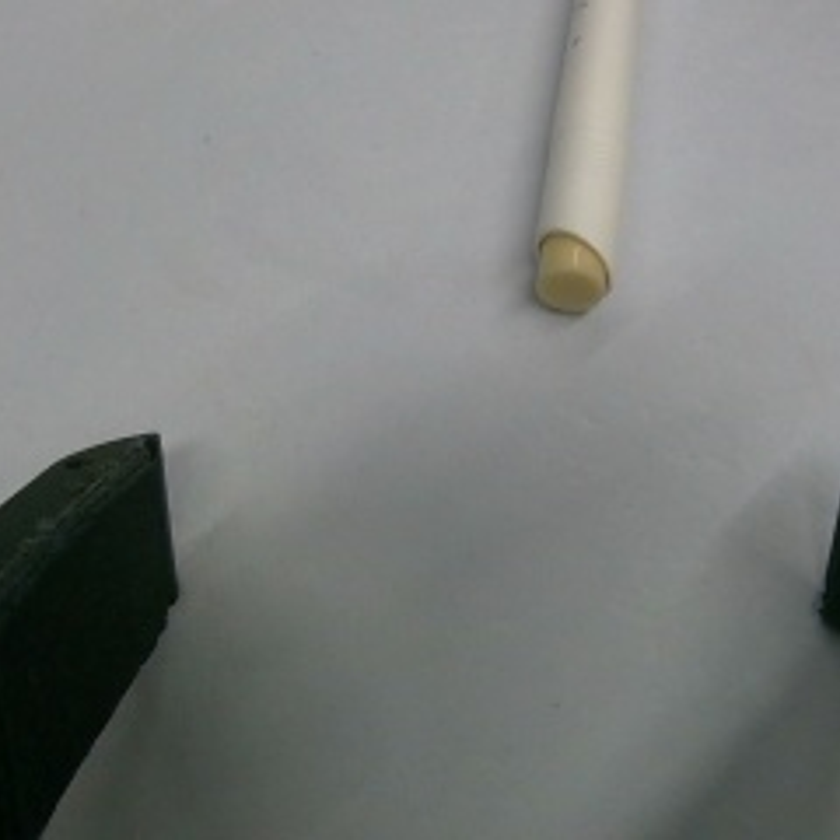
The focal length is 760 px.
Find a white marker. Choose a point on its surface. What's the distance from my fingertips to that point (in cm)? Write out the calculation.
Where the fingertips would meet: pixel (499, 470), depth ~ 11.4 cm
White marker: pixel (589, 113), depth ~ 13.1 cm
Ahead = object depth - fingertip depth = 13.1 - 11.4 = 1.7 cm
Right of the fingertips ~ 1.7 cm
Down from the fingertips ~ -6.1 cm
Distance = sqrt(ahead**2 + right**2 + down**2) = sqrt(1.7**2 + 1.7**2 + (-6.1)**2) = 6.6 cm
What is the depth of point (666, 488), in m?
0.110
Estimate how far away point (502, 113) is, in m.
0.141
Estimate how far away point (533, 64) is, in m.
0.147
